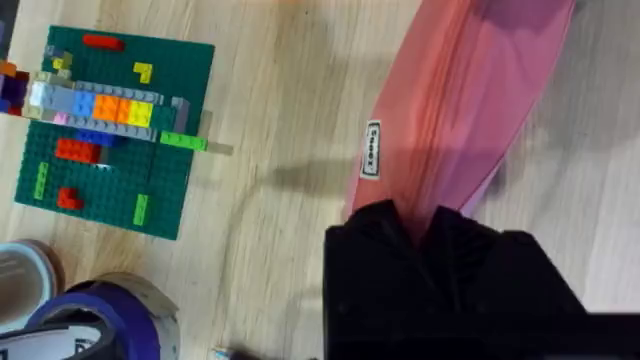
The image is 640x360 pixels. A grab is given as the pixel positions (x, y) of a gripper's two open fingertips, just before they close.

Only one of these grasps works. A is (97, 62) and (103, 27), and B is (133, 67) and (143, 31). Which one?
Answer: A

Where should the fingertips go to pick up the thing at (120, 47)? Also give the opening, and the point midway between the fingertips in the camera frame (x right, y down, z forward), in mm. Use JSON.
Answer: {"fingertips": [[105, 63], [112, 28]], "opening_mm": 31, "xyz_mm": [-178, -118, 311]}

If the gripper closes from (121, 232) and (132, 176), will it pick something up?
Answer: No

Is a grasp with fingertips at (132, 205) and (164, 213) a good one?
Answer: Yes

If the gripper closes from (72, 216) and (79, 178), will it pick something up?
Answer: Yes

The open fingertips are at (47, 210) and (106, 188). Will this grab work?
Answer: Yes

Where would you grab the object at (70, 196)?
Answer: [[76, 221], [78, 173]]

